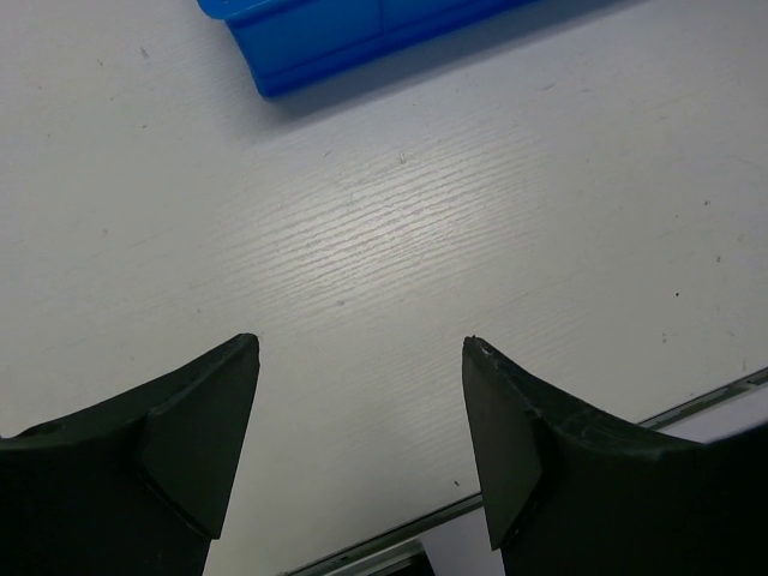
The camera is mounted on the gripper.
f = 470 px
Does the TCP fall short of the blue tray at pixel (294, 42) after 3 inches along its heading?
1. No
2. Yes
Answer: 2.
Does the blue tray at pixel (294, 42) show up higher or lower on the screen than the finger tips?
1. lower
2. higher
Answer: 2.
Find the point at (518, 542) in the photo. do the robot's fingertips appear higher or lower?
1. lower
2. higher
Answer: 2.
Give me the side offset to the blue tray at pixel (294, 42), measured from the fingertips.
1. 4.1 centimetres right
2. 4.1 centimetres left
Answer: 2.
